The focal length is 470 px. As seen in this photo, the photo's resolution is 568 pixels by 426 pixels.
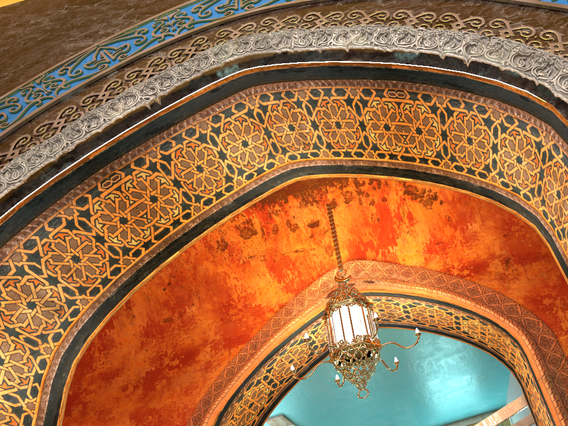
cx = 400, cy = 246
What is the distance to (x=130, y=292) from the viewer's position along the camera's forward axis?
375 centimetres

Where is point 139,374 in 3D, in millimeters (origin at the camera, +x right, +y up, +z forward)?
(-3078, -1536, 5676)

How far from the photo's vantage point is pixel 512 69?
2.66 meters

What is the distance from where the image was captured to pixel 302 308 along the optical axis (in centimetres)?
577

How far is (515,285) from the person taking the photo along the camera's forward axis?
5.56m

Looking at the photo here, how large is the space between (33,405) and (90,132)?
1789 mm

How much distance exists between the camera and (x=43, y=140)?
3150 millimetres

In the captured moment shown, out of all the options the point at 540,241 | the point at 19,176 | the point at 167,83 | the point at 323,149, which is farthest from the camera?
the point at 540,241

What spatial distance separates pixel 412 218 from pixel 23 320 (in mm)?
3946

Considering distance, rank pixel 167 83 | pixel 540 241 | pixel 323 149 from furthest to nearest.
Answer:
pixel 540 241
pixel 323 149
pixel 167 83

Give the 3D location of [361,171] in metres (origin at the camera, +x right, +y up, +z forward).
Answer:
(-0.32, 0.65, 4.03)

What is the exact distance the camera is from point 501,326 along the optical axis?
5370 millimetres

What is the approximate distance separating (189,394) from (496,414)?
12.2 feet

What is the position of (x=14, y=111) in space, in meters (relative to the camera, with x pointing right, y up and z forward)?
(-2.77, 0.97, 3.39)

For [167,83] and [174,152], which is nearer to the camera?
[167,83]

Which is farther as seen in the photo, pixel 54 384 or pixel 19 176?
pixel 54 384

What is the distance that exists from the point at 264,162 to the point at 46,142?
145 centimetres

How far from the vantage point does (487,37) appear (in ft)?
9.44

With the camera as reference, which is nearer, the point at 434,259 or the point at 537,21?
the point at 537,21

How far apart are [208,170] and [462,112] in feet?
6.51

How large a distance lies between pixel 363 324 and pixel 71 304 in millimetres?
2271

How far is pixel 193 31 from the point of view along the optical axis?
3.63 m

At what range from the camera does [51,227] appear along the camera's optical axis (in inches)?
120
